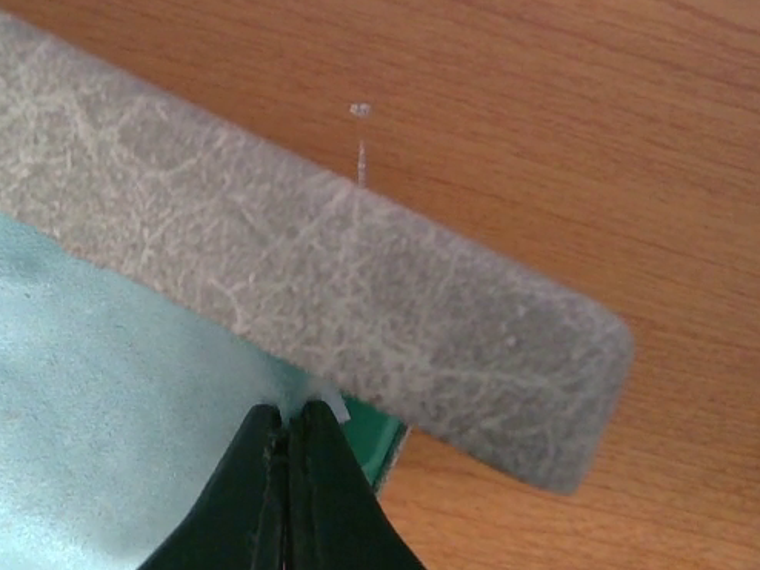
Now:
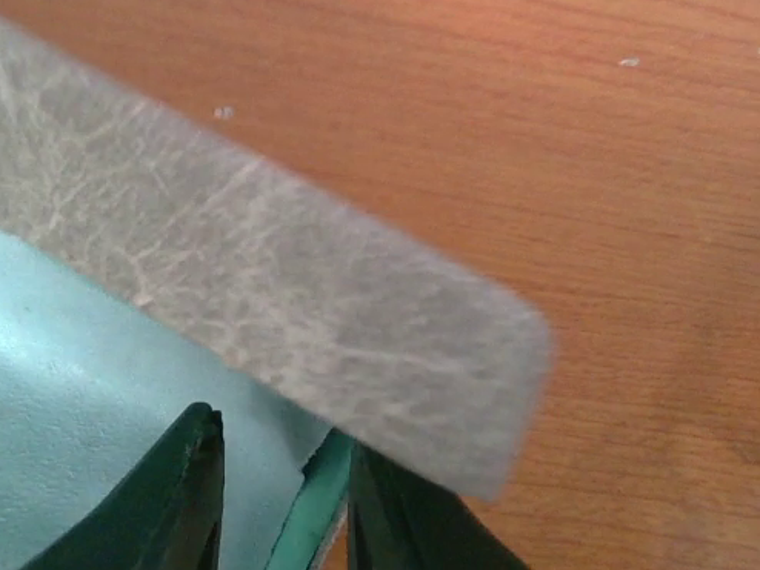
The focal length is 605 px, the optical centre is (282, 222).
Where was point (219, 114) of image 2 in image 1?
[354, 110]
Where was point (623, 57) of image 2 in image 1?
out of view
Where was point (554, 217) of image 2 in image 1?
[686, 257]
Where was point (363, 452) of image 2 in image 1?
on the gripper
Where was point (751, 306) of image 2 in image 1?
out of view
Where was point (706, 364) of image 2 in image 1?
out of view
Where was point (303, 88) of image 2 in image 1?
[445, 91]
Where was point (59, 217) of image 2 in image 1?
moved
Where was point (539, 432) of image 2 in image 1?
[638, 468]
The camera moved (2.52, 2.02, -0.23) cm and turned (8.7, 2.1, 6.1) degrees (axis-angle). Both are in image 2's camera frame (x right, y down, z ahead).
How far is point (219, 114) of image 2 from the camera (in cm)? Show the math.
Match in image 1: (354, 110)
Lens distortion: small
Corrected for the turn = (354, 110) rotated by (-8.7, -2.1, -6.1) degrees = (323, 198)
Disparity in x = 323 - 219 = 104 px
Pixels from centre = 323 - 282 = 41 px
Depth = (focal length × move right - pixels from centre × move ahead) / disparity = (605 × 2.52 - 41 × (-0.23)) / 104 = (1524.6 - (-9.43)) / 104 = 1534.03 / 104 = 14.8 cm
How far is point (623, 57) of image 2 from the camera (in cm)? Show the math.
Match in image 1: out of view, so can't triangulate
Depth by eye ≈ 15.0 cm
